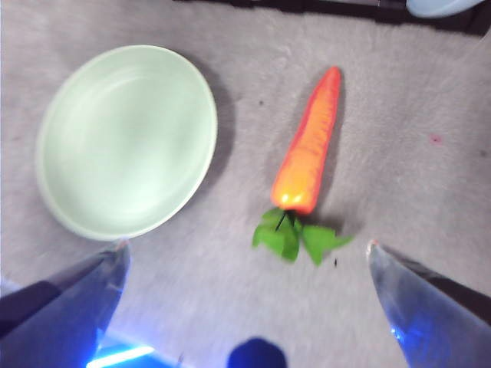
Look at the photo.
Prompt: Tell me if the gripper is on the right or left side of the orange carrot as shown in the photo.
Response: left

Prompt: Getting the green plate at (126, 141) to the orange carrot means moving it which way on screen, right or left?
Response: right

